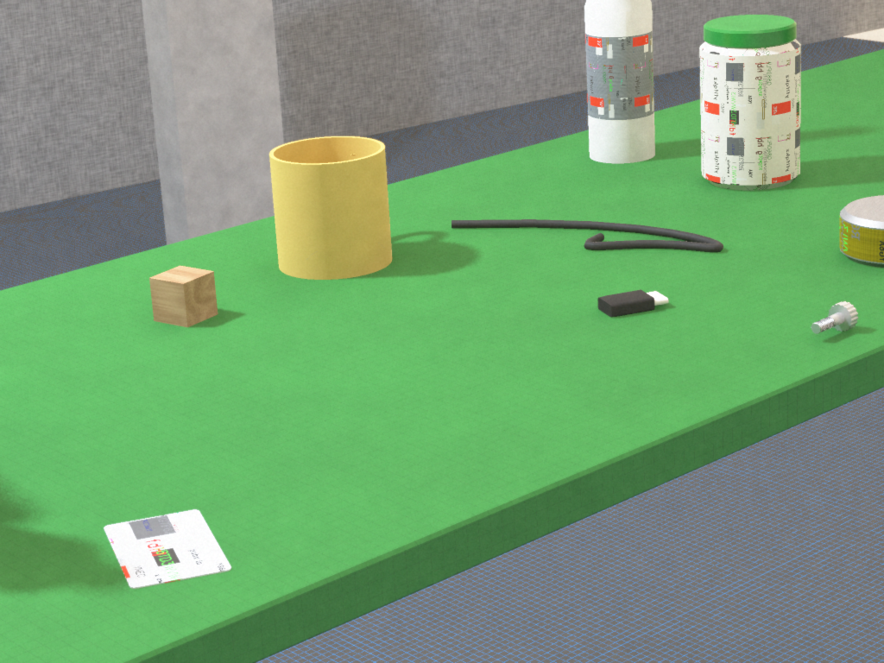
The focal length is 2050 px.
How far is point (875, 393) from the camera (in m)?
3.65
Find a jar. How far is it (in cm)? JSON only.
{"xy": [750, 102], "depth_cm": 170.5}
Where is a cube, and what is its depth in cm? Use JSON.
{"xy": [183, 296], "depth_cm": 146.2}
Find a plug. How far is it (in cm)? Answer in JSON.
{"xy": [630, 302], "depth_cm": 143.7}
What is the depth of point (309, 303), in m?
1.51
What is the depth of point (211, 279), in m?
1.48
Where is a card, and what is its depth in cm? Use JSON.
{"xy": [166, 549], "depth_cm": 110.6}
